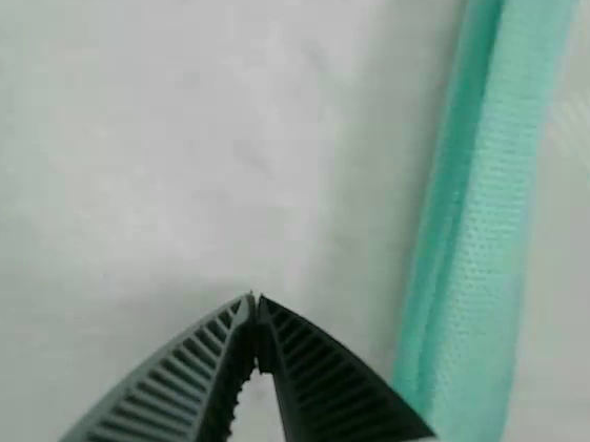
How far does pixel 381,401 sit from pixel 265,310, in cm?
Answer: 3.8 centimeters
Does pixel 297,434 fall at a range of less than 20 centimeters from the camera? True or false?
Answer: true
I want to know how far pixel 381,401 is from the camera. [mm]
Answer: 91 millimeters
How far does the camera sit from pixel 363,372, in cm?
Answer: 9.7 centimeters
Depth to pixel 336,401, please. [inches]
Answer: 3.6 inches
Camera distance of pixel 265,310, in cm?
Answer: 11.9 centimeters
